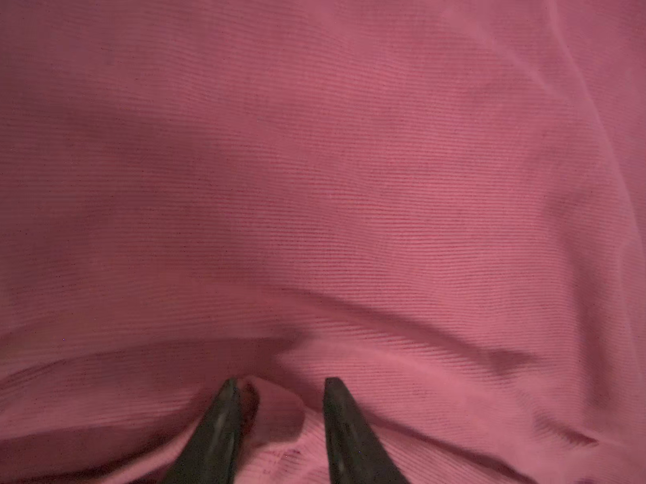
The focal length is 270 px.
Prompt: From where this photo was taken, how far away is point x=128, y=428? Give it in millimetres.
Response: approximately 92 millimetres

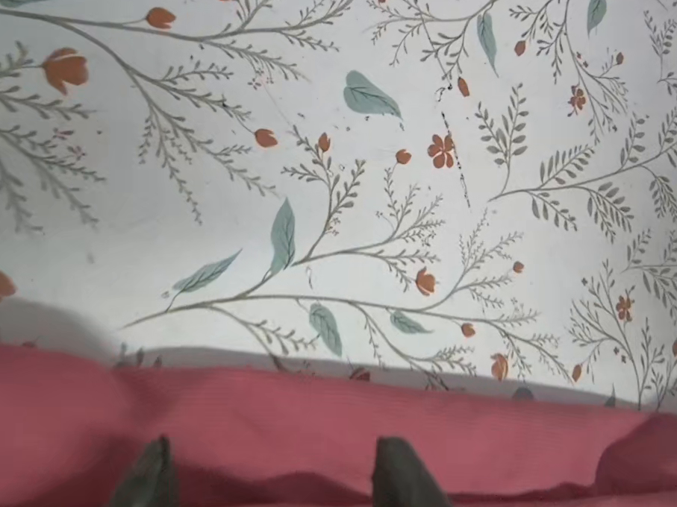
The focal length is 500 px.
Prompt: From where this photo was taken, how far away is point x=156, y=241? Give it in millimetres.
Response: approximately 181 millimetres

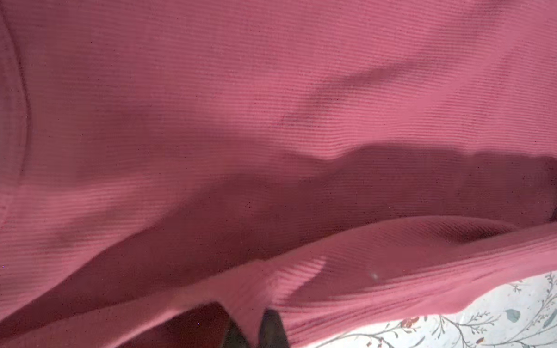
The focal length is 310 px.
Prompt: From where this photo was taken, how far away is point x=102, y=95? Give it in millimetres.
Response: approximately 101 millimetres

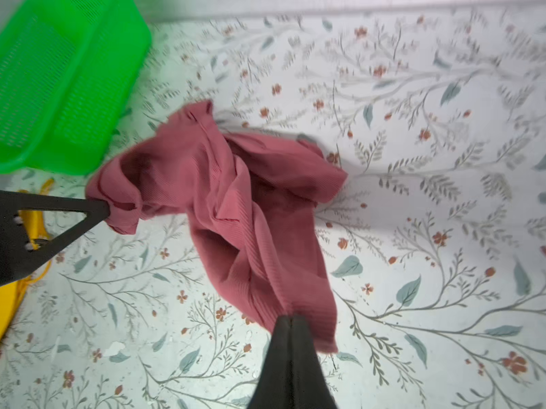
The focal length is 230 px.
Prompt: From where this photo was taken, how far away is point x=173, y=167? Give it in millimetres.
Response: approximately 293 millimetres

